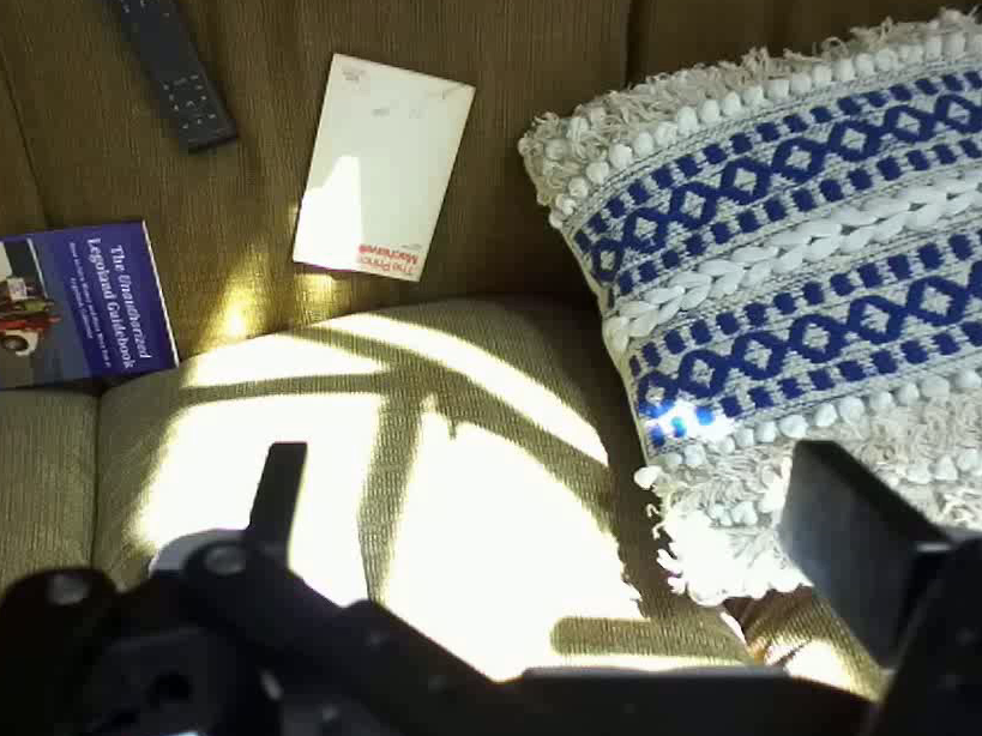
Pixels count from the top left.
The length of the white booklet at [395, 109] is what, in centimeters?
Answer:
Around 19 cm
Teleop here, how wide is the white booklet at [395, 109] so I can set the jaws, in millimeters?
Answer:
Around 123 mm
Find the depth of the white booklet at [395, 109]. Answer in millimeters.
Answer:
Around 759 mm
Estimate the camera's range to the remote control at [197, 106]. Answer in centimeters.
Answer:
Around 73 cm
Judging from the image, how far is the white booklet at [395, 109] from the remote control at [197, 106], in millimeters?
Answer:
Around 167 mm
